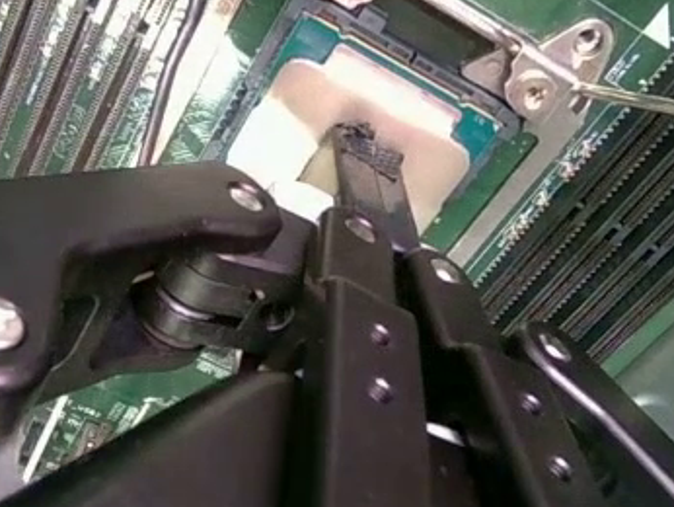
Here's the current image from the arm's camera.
<question>Depth estimate for the spot at pixel (460, 77), please.</question>
<answer>about 14.9 centimetres</answer>
<question>How long would a straight line from the spot at pixel (610, 309) to the spot at pixel (90, 41) be?</question>
<answer>about 12.8 centimetres</answer>
<question>Quick sanity check: the spot at pixel (388, 379) more than 5 centimetres out from the camera?</question>
<answer>yes</answer>
<question>distance camera the spot at pixel (604, 223)</question>
<answer>about 16.8 centimetres</answer>
